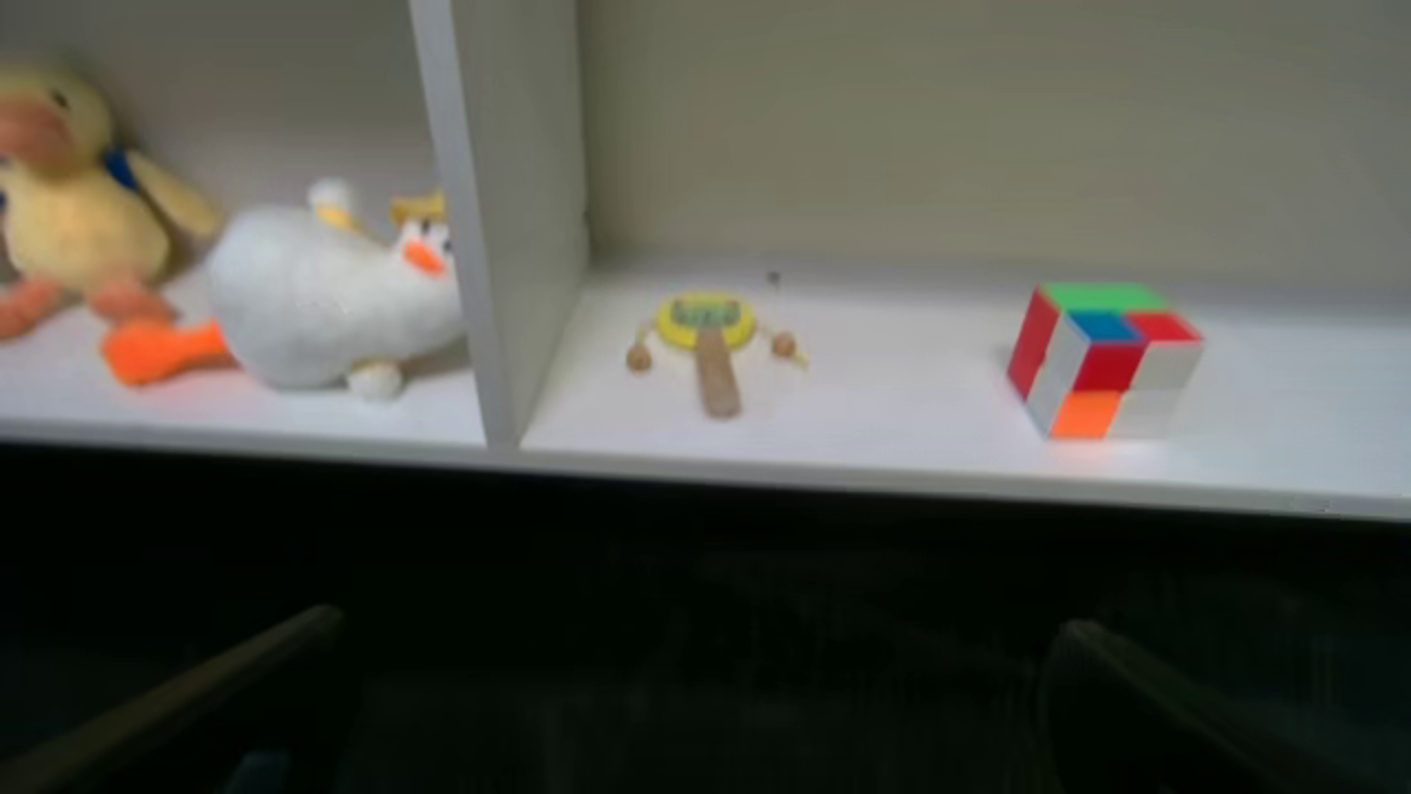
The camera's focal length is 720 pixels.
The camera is 196 millimetres above the shelf.
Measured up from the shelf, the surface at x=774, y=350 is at 0 millimetres.
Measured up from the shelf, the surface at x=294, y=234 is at 69 millimetres.
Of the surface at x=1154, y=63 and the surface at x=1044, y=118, the surface at x=1154, y=63 is higher.
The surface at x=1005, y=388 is 0 millimetres above the shelf.
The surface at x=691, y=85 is 97 millimetres above the shelf.
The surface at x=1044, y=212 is 36 millimetres above the shelf.
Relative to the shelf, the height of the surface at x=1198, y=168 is 67 millimetres.
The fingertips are 112 millimetres off the shelf.
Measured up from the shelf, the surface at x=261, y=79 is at 96 millimetres.
